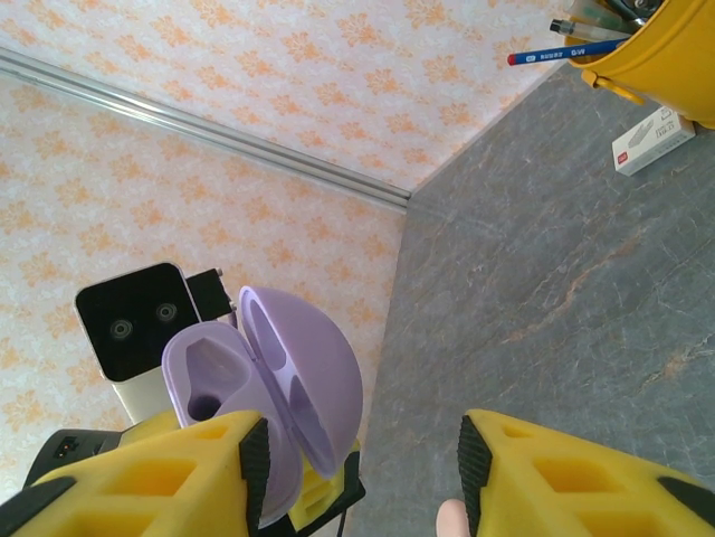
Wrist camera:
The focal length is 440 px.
[request] The open case at pixel (212, 380) is how far from the camera? Round it.
[reply] 0.10 metres
[request] What's the camera depth reading for the small white box at pixel (654, 143)? Round it.
[reply] 0.32 metres
[request] Estimate the camera's range to pixel (110, 294). Round it.
[reply] 0.17 metres
[request] Does pixel (267, 399) sit beyond the 0.14 metres mark from the camera?
[reply] no
